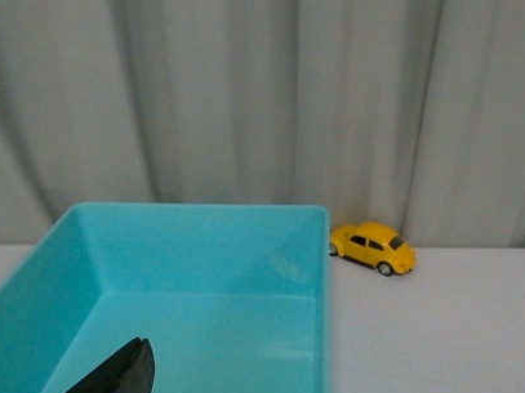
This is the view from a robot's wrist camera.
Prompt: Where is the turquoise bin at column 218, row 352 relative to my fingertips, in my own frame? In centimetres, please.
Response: Left by 8.5 cm / down by 25.1 cm / forward by 26.7 cm.

